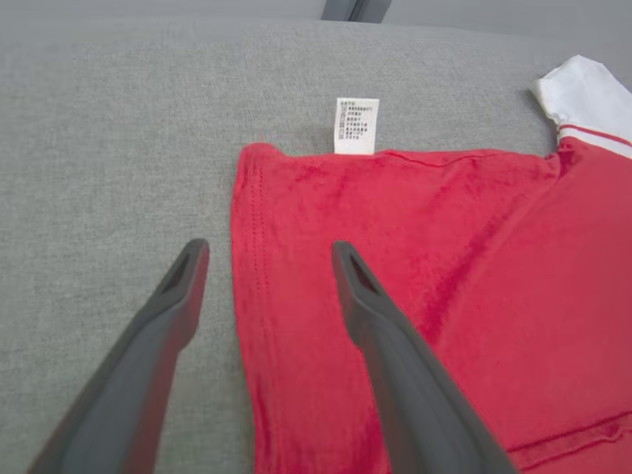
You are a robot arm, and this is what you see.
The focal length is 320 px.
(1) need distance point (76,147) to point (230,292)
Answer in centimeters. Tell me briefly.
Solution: About 12.7 cm, straight-line.
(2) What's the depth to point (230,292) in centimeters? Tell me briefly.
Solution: Somewhere near 16.2 cm.
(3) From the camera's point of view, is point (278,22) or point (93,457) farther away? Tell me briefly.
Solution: Point (278,22) lies farther out.
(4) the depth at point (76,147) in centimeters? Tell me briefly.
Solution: Estimated at 17.2 cm.
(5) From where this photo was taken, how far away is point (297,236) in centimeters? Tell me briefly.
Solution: 18.0 cm or so.
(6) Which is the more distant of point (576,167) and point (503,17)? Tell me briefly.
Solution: Point (503,17) is more distant.
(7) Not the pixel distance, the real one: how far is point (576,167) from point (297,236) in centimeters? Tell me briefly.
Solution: Straight line: 22.0 cm.
